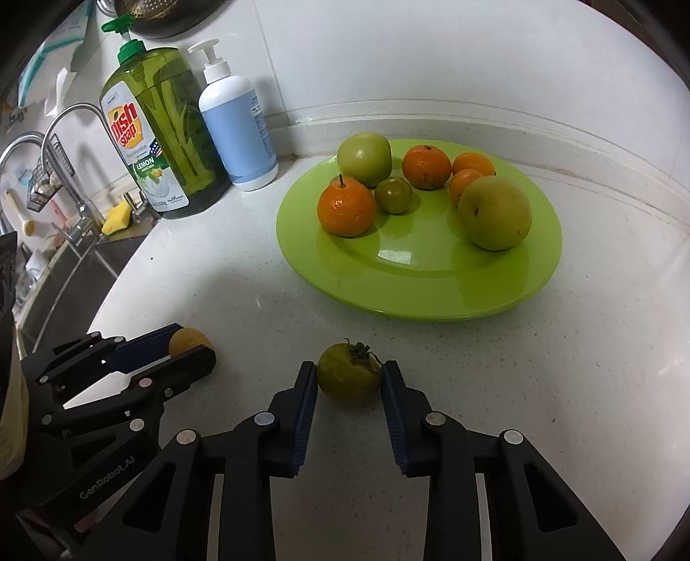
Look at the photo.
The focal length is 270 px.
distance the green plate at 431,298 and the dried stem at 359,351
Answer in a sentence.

It's about 51 mm.

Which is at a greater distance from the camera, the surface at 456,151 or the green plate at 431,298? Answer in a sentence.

The surface at 456,151 is deeper.

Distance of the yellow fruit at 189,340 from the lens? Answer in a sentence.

It's about 136 mm away.

